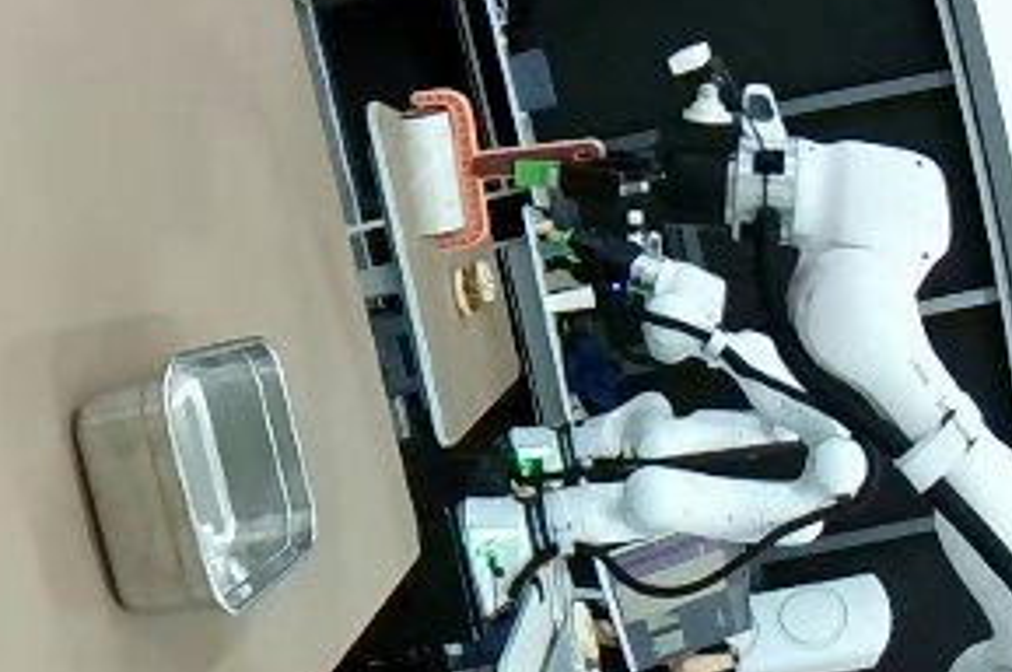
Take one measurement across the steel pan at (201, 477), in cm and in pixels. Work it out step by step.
Real span ≈ 11.6 cm
Edge pixels: (168, 366), (228, 615)
Span in pixels = √((228 - 168)² + (615 - 366)²) = 256 px
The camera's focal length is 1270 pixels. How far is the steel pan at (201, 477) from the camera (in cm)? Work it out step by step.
Depth = focal length × real span / span in pixels = 1270 × 11.6 / 256 = 57.5 cm
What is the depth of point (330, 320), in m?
1.08
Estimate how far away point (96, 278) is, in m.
0.64
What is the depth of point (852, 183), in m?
0.93
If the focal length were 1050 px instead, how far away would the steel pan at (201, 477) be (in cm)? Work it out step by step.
Depth = focal length × real span / span in pixels = 1050 × 11.6 / 256 = 47.6 cm
